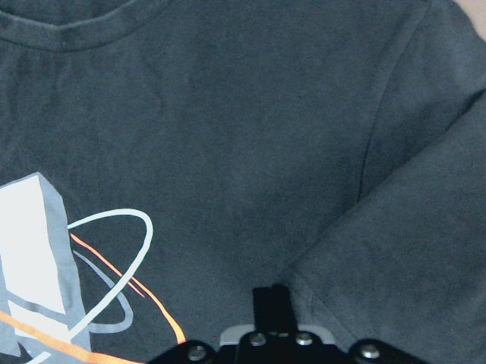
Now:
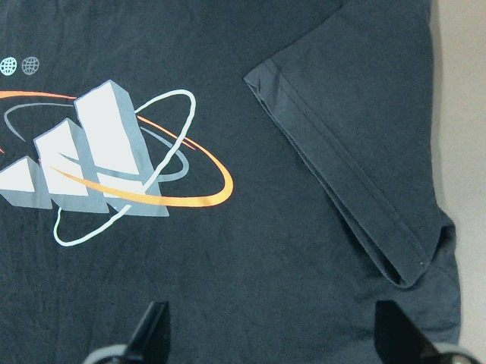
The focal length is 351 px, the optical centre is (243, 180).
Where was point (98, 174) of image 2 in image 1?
[9, 302]
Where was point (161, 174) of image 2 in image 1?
[94, 321]
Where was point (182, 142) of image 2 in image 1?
[128, 284]
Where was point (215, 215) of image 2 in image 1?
out of view
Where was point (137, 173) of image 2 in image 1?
[62, 312]
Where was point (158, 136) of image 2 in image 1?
[96, 268]
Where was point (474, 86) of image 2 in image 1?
out of view
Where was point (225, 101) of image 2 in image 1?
[193, 240]
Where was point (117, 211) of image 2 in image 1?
[31, 356]
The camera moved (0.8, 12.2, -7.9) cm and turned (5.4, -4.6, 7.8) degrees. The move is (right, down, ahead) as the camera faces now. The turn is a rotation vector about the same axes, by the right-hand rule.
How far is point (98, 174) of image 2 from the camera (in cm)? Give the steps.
In image 1: (9, 302)
Lens distortion: small
Without the rotation = (9, 302) rotated by (-5.4, 4.6, -7.8) degrees = (59, 363)
Shift in y = 363 - 174 = 189 px
Pixels from centre = 363 - 180 = 183 px
Depth = (focal length * move down - pixels from centre * move ahead) / shift = (351 * 12.2 - 183 * (-7.9)) / 189 = (4282.2 - (-1445.7)) / 189 = 5727.9 / 189 = 30.3 cm
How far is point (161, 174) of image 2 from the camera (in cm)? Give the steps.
In image 1: (94, 321)
Lens distortion: small
Without the rotation = (94, 321) rotated by (-5.4, 4.6, -7.8) degrees = (143, 374)
Shift in y = 374 - 174 = 200 px
Pixels from centre = 374 - 180 = 194 px
Depth = (focal length * move down - pixels from centre * move ahead) / shift = (351 * 12.2 - 194 * (-7.9)) / 200 = (4282.2 - (-1532.6)) / 200 = 5814.8 / 200 = 29.1 cm
